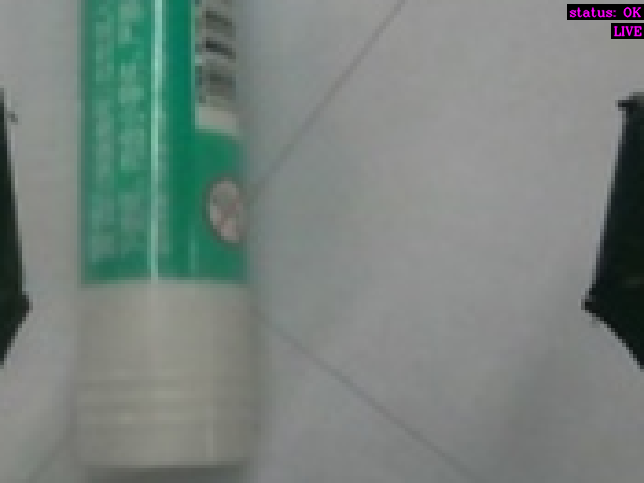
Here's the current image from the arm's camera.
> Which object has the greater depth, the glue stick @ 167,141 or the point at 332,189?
the point at 332,189
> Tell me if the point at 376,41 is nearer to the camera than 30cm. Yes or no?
yes
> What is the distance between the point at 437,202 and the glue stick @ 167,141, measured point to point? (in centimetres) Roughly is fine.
about 5cm
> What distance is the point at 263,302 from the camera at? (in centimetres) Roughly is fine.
about 15cm
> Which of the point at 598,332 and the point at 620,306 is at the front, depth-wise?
the point at 620,306
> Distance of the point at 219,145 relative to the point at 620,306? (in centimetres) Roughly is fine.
about 6cm
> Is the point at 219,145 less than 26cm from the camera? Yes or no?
yes
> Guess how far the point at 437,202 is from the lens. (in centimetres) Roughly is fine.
about 16cm
